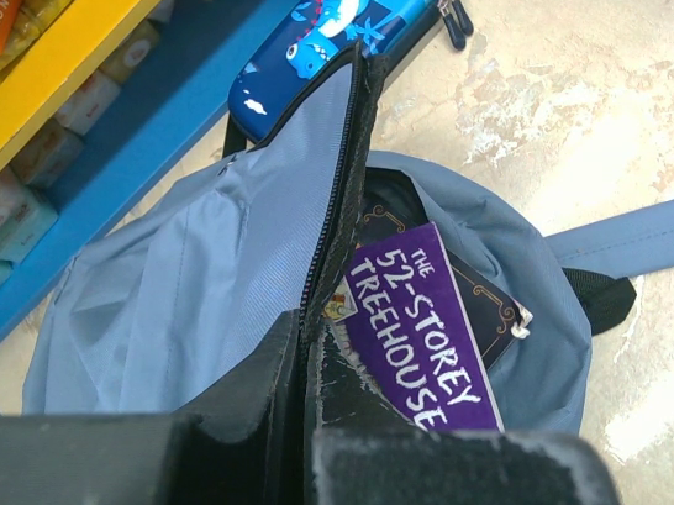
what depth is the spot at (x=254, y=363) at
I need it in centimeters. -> ~10.1 cm
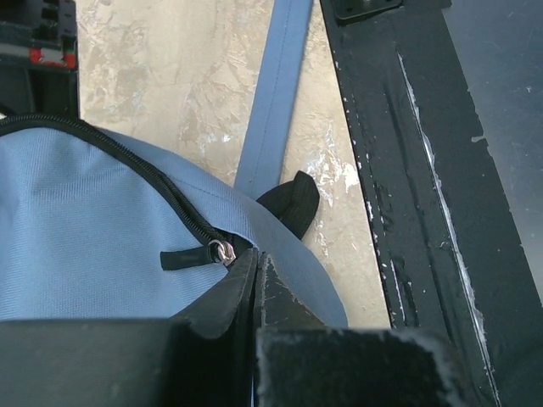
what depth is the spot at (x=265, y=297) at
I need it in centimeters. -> ~9.4 cm
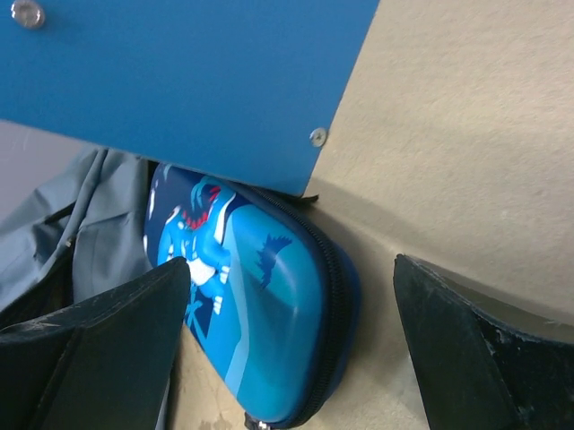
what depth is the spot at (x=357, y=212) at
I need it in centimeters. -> ~17.4 cm
